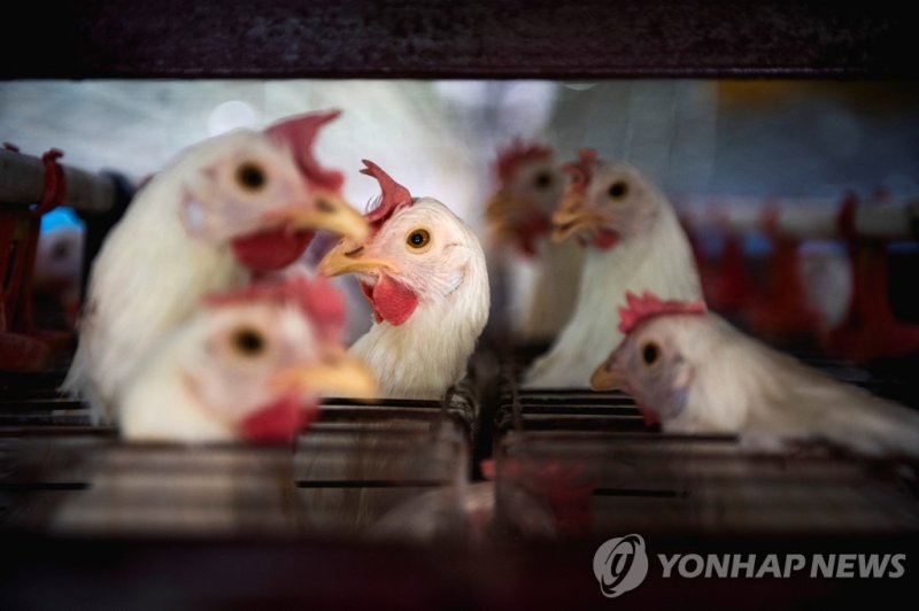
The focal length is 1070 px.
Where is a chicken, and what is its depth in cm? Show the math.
Position in the image: (201, 242)
Opposite edges: (63, 385), (337, 114)
Size in pixels = √((337 − 63)² + (385 − 114)²) = 385 px
True size ≈ 16.0 cm
Distance = focal length × true size / size in pixels = 1070 × 16.0 / 385 = 44.5 cm
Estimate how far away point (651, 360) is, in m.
0.511
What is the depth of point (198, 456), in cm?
40.4
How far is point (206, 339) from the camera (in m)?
0.403
